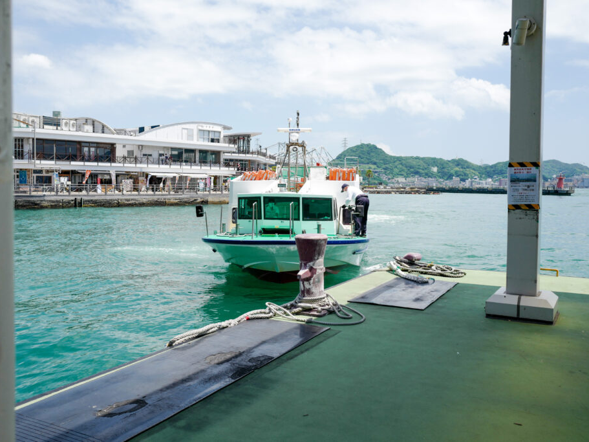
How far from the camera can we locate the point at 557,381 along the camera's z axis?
448cm

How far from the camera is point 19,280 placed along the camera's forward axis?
15341 millimetres

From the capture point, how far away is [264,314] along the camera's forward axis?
6.68m

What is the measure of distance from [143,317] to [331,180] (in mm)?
7951

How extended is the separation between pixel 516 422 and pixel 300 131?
1546cm

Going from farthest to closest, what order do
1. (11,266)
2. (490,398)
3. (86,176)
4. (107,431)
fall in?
(86,176) → (490,398) → (107,431) → (11,266)

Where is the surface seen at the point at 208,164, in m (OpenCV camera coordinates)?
(-11.63, -7.69, 66.06)

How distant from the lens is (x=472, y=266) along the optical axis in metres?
20.5

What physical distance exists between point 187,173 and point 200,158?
4.40 m

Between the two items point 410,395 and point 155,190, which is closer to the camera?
point 410,395

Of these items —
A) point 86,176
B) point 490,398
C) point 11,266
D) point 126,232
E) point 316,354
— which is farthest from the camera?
point 86,176

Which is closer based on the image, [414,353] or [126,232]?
[414,353]

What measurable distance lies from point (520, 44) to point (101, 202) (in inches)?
1869

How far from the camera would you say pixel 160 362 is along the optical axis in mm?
4978

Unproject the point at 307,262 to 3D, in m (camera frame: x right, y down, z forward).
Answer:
(0.18, 0.58, 6.90)

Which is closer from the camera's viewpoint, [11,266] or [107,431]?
[11,266]

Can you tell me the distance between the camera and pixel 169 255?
20742 mm

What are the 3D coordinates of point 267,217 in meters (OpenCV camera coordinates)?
(-0.83, -0.12, 15.00)

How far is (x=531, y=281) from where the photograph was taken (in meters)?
6.62

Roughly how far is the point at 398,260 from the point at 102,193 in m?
44.6

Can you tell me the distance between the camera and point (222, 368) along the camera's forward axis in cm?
474

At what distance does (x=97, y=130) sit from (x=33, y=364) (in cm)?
5632

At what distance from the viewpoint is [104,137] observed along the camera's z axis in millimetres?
54868
